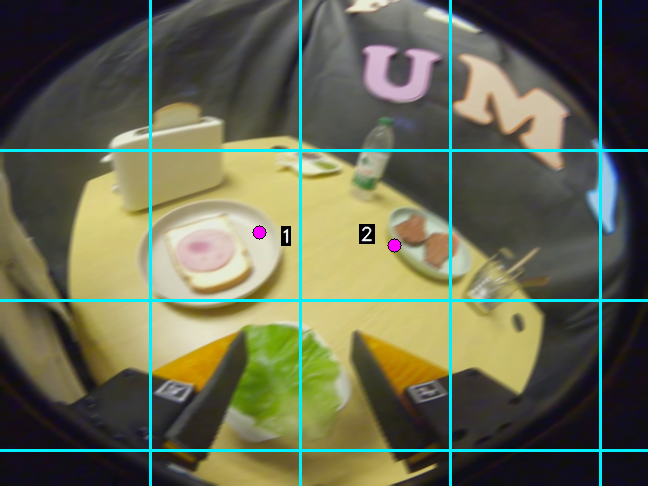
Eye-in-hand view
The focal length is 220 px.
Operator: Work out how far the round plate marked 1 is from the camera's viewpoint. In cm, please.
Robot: It's roughly 34.1 centimeters from the lens.
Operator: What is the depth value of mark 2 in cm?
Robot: Roughly 40.0 centimeters.
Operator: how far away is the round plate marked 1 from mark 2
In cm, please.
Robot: About 24.4 centimeters apart.
